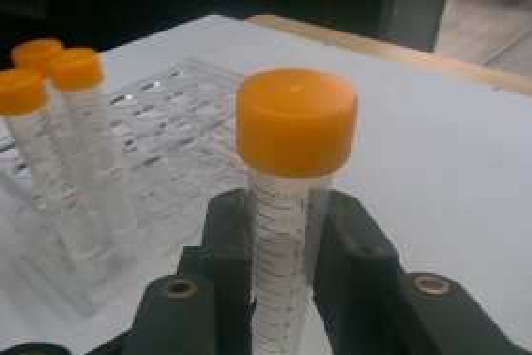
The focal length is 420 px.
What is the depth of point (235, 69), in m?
0.454
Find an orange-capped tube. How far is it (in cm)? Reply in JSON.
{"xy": [298, 104], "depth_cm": 6.0}
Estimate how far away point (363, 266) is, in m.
0.070
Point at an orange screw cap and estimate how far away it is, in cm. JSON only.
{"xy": [73, 65], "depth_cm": 16.3}
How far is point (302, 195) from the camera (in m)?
0.069
